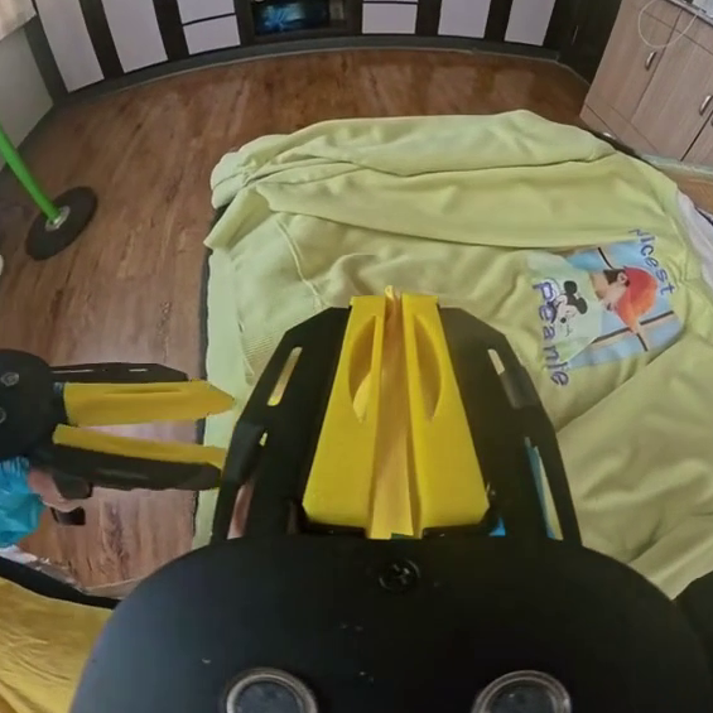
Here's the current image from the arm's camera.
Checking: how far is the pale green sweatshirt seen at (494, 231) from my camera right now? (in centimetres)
Looks like 40.5 centimetres.
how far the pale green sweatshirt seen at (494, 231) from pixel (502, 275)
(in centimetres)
I'd say 7.1 centimetres.
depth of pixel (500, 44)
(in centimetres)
Depth: 204.0 centimetres.
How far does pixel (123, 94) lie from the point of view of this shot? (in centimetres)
214.0 centimetres, roughly.
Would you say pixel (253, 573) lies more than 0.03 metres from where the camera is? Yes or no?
yes
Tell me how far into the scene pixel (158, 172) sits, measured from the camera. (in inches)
I'd say 62.7 inches.
